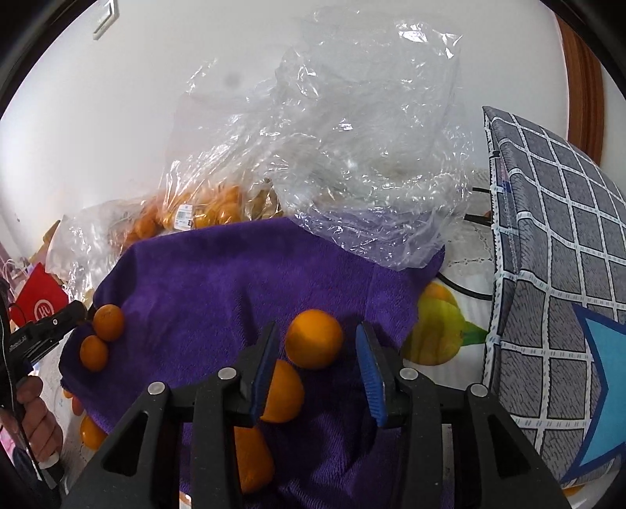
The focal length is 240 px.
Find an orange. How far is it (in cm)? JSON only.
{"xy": [313, 340], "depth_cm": 11.5}
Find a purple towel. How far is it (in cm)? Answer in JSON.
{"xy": [196, 296], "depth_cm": 20.9}
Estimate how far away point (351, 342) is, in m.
0.139
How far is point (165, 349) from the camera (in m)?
0.169
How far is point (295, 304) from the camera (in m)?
0.175
